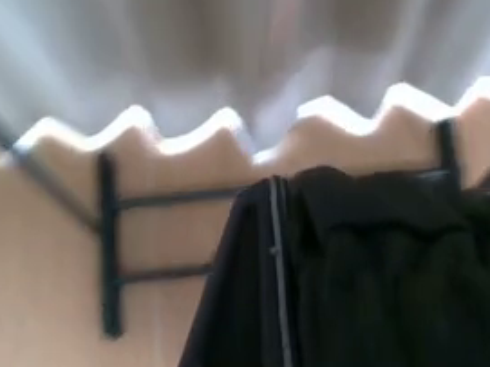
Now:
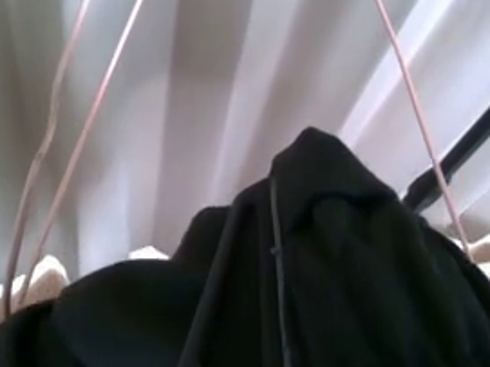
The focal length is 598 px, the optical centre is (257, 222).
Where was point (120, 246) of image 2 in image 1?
[295, 97]
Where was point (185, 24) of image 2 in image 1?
out of view
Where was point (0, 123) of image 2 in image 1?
out of view
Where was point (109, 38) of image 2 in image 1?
out of view
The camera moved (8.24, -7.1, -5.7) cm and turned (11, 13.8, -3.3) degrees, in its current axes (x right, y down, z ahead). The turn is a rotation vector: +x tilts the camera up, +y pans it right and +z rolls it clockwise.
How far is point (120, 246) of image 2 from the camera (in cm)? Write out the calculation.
In image 1: (295, 97)
Lens distortion: small
With the camera's turn undone = (295, 97) rotated by (-11, -13.8, 3.3) degrees = (154, 211)
Disparity in y = 211 - 246 = -35 px
Pixels from centre = 211 - 222 = -11 px
Depth = (focal length · move down - pixels from centre · move ahead) / disparity = (598 · (-7.1) - (-11) · (-5.7)) / (-35) = (-4245.8 - 62.7) / (-35) = -4308.5 / (-35) = 123.1 cm
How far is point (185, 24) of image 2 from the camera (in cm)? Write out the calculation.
In image 1: out of view, so can't triangulate
Depth ≈ 78.1 cm
